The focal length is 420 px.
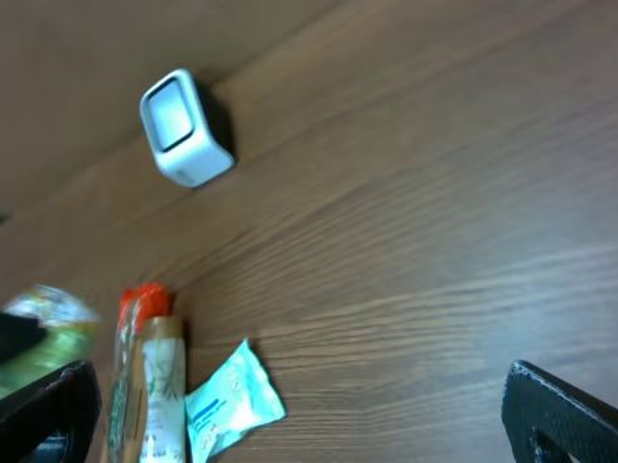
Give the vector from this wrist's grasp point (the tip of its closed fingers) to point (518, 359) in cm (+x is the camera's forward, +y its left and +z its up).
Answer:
(22.0, -15.9, -6.2)

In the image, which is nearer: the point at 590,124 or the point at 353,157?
the point at 590,124

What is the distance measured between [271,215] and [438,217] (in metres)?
0.195

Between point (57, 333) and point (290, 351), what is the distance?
211 millimetres

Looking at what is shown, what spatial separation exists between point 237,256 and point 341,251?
14.1cm

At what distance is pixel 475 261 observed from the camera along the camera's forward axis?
1.151 feet

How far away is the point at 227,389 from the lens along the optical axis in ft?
1.385

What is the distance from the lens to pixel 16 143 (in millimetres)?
706

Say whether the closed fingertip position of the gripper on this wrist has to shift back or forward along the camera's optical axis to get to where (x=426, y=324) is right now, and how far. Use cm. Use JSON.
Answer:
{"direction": "forward", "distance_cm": 26.3}

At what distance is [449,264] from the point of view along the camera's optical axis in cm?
36.1

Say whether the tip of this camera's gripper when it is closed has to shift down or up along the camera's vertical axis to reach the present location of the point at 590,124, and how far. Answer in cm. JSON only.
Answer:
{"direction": "up", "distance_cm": 11.9}

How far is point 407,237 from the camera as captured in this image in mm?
389

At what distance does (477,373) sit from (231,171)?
1.218 feet

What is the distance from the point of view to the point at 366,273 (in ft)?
1.317

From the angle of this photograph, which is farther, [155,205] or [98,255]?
[98,255]

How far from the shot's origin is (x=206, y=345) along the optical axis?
488 millimetres

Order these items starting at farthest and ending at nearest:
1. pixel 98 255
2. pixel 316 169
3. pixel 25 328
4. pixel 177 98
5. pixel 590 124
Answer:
pixel 98 255, pixel 177 98, pixel 316 169, pixel 590 124, pixel 25 328

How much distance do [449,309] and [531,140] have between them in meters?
0.157

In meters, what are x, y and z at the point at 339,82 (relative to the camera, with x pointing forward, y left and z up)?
(0.484, -0.035, 0.173)

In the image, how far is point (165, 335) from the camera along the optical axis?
481mm

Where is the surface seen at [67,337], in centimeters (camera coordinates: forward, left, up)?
(31.2, 18.4, -8.1)

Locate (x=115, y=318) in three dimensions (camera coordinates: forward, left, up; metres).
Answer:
(0.599, 0.282, -0.127)

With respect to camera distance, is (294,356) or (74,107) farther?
(74,107)

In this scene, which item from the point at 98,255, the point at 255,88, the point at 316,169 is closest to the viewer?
the point at 316,169

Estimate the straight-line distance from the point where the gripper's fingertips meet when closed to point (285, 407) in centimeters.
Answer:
34.5

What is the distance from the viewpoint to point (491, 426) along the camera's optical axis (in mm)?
313

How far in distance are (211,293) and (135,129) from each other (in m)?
0.360
